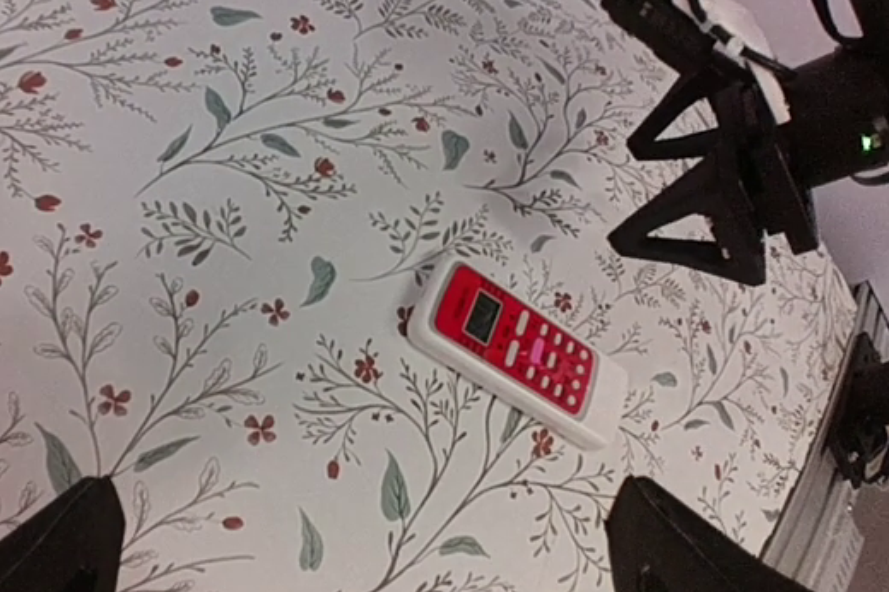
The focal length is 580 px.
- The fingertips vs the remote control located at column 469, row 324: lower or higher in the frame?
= lower
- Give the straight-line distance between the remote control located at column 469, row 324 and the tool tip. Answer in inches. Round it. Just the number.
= 8
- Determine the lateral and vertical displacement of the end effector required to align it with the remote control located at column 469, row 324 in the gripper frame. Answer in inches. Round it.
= right: 2, then down: 3
